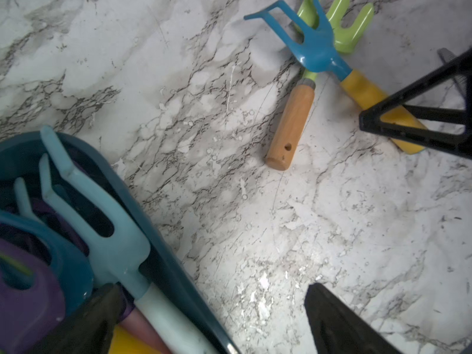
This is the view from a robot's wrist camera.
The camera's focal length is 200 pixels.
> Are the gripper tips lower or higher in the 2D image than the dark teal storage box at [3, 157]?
The gripper tips are lower in the 2D image.
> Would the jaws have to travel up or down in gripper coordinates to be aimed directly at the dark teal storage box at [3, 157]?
Move the gripper up.
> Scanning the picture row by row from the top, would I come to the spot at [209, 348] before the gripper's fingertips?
No.
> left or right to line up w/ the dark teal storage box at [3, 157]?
I'm going with left.
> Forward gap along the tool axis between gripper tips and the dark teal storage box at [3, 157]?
About 5.2 cm along the axis.
